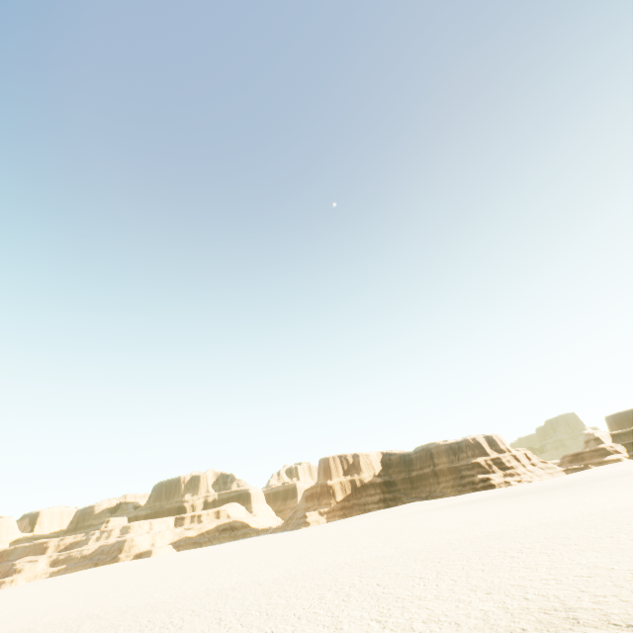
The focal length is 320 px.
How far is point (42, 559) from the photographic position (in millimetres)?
68562

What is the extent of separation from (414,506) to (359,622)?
7097 centimetres

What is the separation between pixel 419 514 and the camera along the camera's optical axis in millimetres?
31391

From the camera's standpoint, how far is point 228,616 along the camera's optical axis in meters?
5.84

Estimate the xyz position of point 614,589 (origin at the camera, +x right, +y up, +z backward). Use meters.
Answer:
(3.32, -3.04, -3.52)

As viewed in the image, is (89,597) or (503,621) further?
(89,597)

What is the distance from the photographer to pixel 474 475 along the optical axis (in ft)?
248

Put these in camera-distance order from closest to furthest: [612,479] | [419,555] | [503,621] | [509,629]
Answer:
[509,629], [503,621], [419,555], [612,479]

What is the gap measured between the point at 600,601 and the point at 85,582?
4591 cm

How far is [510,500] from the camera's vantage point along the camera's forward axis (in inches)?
939

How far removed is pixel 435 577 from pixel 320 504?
267 feet

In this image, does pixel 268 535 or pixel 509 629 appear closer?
pixel 509 629

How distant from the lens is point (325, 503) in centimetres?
7619

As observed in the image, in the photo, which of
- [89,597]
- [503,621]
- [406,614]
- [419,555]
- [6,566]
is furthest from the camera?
[6,566]

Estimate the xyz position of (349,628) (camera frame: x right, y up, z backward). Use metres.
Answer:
(0.42, -3.93, -3.98)

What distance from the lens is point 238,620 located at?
5430 millimetres

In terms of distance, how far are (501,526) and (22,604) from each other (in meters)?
27.1

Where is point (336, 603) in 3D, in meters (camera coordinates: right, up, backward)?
(0.34, -4.76, -5.24)

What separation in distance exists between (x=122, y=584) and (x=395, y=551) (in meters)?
19.4

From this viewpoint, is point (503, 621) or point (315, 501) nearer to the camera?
point (503, 621)

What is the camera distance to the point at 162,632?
5668 millimetres

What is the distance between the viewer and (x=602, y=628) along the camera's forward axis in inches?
108

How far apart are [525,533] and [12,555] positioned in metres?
112
